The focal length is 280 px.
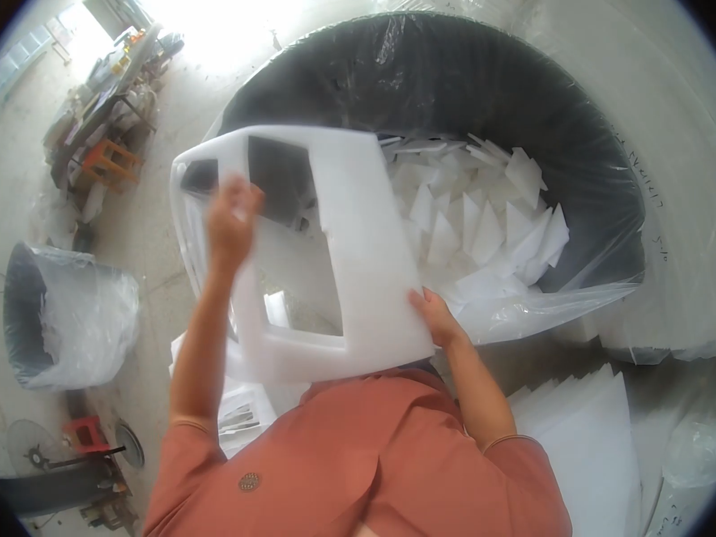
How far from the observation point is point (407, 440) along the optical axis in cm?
23.9

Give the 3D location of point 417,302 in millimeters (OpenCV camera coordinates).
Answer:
(103, 59, 467)

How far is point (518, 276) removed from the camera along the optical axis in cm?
83.0

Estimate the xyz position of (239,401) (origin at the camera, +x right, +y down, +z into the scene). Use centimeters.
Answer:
(-46.8, 52.6, 92.0)

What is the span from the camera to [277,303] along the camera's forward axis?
129.8 centimetres

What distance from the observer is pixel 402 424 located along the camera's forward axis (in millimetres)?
267

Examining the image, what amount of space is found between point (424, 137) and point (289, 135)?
709 mm

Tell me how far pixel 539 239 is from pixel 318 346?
2.553ft

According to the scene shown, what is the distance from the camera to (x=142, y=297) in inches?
59.84

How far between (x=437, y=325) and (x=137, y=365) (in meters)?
2.057

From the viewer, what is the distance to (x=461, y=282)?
0.818 meters

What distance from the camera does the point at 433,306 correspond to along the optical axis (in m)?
0.470

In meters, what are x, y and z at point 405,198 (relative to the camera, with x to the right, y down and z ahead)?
(0.162, -0.240, 0.908)

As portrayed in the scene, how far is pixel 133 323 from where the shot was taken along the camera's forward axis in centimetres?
143.0

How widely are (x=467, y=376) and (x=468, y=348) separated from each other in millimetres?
50

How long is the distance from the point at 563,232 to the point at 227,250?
3.000 feet

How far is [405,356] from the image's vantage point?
17.63 inches
